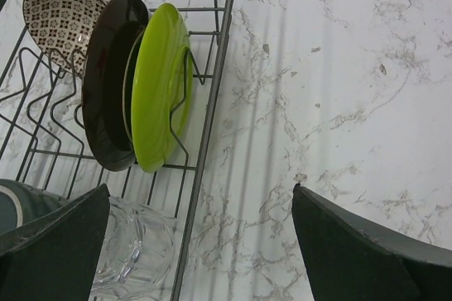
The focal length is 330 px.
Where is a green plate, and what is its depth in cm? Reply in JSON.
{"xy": [158, 87], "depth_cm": 24.1}
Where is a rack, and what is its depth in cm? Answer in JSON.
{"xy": [31, 113], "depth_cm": 42.0}
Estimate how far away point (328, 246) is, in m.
0.106
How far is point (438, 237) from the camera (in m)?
0.276
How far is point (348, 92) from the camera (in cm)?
34.2
